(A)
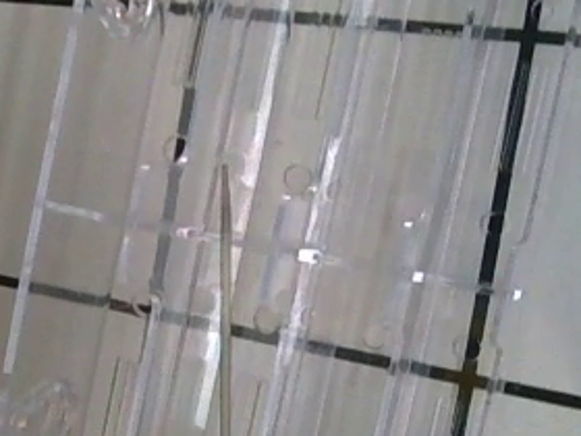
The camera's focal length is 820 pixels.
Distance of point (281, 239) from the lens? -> approx. 25.6 cm
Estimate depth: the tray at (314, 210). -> approx. 25.5 cm
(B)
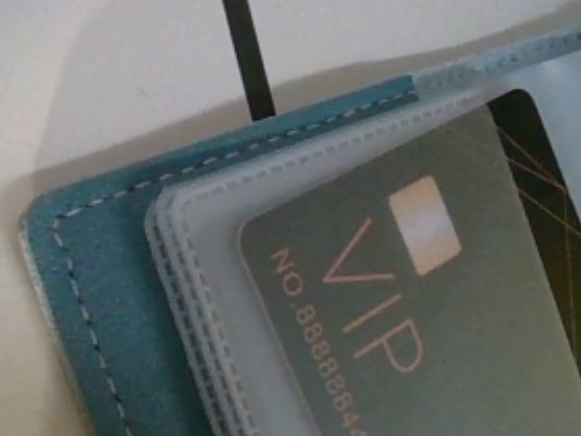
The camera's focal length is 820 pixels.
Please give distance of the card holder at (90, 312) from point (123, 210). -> approx. 1.2 cm
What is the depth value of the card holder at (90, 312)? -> approx. 8.9 cm
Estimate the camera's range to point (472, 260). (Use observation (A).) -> approx. 24.3 cm
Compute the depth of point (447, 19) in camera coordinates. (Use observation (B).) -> approx. 13.1 cm
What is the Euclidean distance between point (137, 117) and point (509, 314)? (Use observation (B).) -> approx. 5.6 cm
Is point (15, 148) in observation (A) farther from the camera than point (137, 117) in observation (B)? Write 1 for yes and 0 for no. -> 1
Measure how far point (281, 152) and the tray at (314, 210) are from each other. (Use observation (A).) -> approx. 2.1 cm
